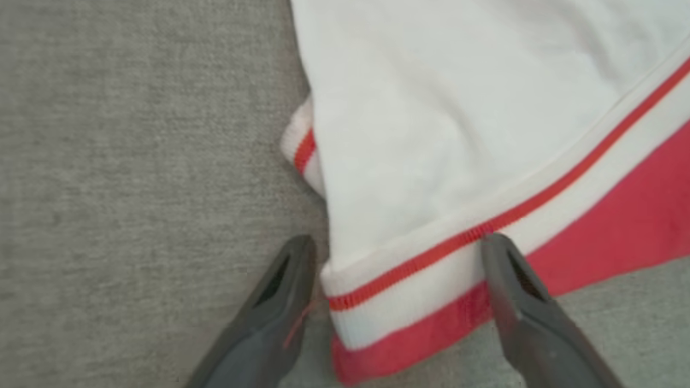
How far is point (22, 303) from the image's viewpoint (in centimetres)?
9.0

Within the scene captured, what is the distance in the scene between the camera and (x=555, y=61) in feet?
0.362

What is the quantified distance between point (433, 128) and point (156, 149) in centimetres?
6.3

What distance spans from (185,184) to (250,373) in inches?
1.83

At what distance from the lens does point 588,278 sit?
108mm

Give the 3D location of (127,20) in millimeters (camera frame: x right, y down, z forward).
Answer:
(-51, -41, 107)

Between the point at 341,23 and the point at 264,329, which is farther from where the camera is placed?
the point at 341,23

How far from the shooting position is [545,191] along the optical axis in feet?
0.338

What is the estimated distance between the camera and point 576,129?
10.7cm

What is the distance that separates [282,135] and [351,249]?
3.3 cm

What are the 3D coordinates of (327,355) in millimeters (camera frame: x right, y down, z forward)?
(-4, 37, 98)

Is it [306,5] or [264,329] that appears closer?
[264,329]

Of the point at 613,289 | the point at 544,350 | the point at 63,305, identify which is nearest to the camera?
the point at 544,350

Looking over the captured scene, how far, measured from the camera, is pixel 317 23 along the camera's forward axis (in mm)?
109

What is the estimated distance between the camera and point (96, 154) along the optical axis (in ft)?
0.324

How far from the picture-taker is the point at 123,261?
95mm

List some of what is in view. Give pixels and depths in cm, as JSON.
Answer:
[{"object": "garment", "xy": [480, 60], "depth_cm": 10.9}]
